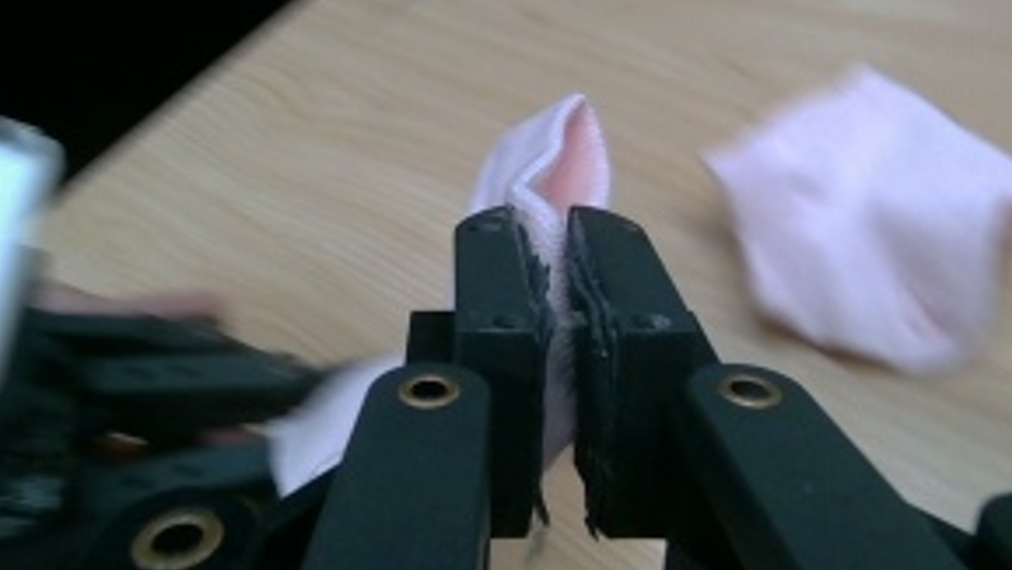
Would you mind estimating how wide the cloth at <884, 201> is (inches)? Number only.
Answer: 3.6
